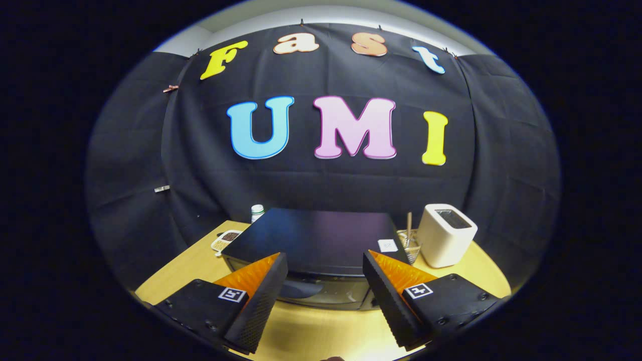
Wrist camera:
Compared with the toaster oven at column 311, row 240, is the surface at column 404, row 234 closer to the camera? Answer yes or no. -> no
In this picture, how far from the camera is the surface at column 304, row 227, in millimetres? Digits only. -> 346
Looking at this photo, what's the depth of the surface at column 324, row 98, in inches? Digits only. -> 26.2
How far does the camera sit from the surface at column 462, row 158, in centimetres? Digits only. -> 74.1
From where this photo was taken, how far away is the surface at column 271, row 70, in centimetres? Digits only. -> 60.5
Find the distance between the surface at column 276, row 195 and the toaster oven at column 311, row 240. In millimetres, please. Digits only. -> 553
